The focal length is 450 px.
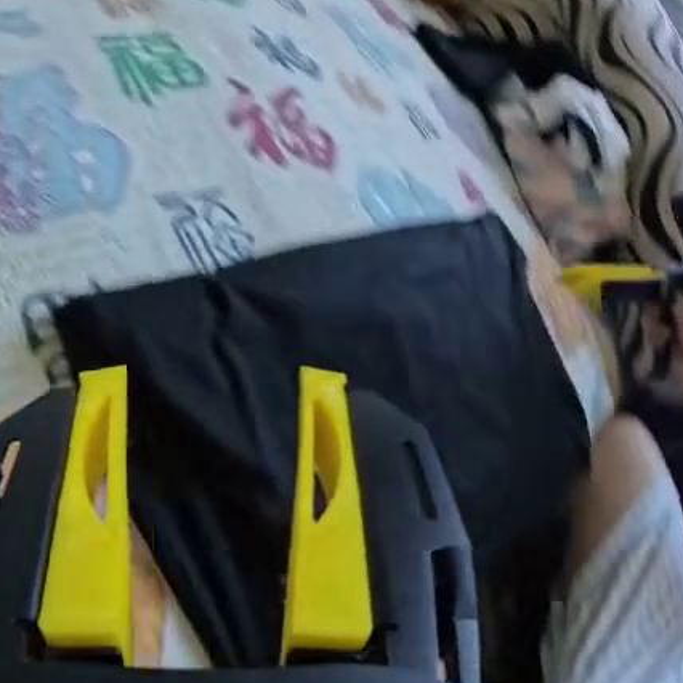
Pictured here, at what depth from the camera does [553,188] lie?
75.9 cm

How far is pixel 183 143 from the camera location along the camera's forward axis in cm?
35.6

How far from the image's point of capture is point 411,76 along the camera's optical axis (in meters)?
0.697

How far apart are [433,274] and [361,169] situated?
14.0 cm

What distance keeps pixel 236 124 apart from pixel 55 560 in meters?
0.425

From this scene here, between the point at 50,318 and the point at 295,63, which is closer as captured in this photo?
the point at 50,318

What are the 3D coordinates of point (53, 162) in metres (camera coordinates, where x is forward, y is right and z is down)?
(0.277, -0.209, -0.141)

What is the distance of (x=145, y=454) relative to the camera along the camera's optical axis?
24.5cm

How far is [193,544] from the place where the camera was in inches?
9.69

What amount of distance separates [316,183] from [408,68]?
1.443 feet

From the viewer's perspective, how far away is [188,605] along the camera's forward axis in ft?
0.764

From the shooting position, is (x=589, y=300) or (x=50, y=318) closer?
(x=50, y=318)

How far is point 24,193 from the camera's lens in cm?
25.7

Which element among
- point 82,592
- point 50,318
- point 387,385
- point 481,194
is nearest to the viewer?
point 82,592

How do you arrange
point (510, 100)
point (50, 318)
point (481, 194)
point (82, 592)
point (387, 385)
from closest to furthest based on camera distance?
point (82, 592), point (50, 318), point (387, 385), point (481, 194), point (510, 100)

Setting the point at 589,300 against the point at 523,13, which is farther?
the point at 523,13

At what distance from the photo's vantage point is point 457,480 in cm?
40.9

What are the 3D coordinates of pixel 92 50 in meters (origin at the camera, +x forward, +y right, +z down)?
(0.339, -0.221, -0.291)

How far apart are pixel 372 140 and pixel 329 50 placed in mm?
176

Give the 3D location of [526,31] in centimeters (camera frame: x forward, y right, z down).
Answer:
(100.3, 53.3, -78.7)

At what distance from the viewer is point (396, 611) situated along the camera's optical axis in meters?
0.067

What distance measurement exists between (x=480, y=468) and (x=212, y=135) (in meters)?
0.405

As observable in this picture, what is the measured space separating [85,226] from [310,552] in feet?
0.964
